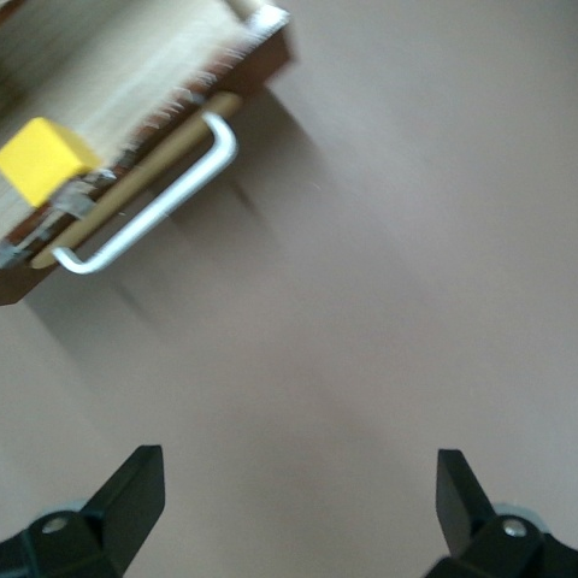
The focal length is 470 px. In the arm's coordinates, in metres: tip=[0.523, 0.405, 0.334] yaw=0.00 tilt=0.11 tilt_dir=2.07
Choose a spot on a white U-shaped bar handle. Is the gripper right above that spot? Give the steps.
White U-shaped bar handle: pixel (220, 155)
Spot straight below the gripper: (339, 339)
Error right in the image ≈ -0.081 m
Error up in the image ≈ 0.157 m
Image right, in the arm's axes = (cos(yaw), sin(yaw)) = (cos(0.00), sin(0.00)) = (1.000, 0.000)
Image up, in the arm's axes = (-sin(yaw), cos(yaw)) = (0.000, 1.000)
Move = error right * image right + error up * image up = -0.081 * (1.000, 0.000) + 0.157 * (0.000, 1.000) = (-0.081, 0.157) m
New position = tip + move = (0.523, 0.405) + (-0.081, 0.157) = (0.442, 0.562) m
Length of the move = sqrt((-0.081)^2 + 0.157^2) = 0.177 m
Lined up (within 0.02 m)? 0.177 >= 0.02, so no
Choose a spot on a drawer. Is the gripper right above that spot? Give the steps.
Drawer: pixel (141, 75)
Spot straight below the gripper: (339, 339)
Error right in the image ≈ -0.154 m
Error up in the image ≈ 0.233 m
Image right, in the arm's axes = (cos(yaw), sin(yaw)) = (cos(0.00), sin(0.00)) = (1.000, 0.000)
Image up, in the arm's axes = (-sin(yaw), cos(yaw)) = (0.000, 1.000)
Move = error right * image right + error up * image up = -0.154 * (1.000, 0.000) + 0.233 * (0.000, 1.000) = (-0.154, 0.233) m
New position = tip + move = (0.523, 0.405) + (-0.154, 0.233) = (0.369, 0.638) m
Length of the move = sqrt((-0.154)^2 + 0.233^2) = 0.279 m
Lined up (within 0.02 m)? 0.279 >= 0.02, so no
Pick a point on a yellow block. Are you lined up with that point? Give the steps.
Yellow block: pixel (45, 155)
Spot straight below the gripper: (339, 339)
Error right in the image ≈ -0.204 m
Error up in the image ≈ 0.156 m
Image right, in the arm's axes = (cos(yaw), sin(yaw)) = (cos(0.00), sin(0.00)) = (1.000, 0.000)
Image up, in the arm's axes = (-sin(yaw), cos(yaw)) = (0.000, 1.000)
Move = error right * image right + error up * image up = -0.204 * (1.000, 0.000) + 0.156 * (0.000, 1.000) = (-0.204, 0.156) m
New position = tip + move = (0.523, 0.405) + (-0.204, 0.156) = (0.319, 0.561) m
Length of the move = sqrt((-0.204)^2 + 0.156^2) = 0.257 m
Lined up (within 0.02 m)? 0.257 >= 0.02, so no
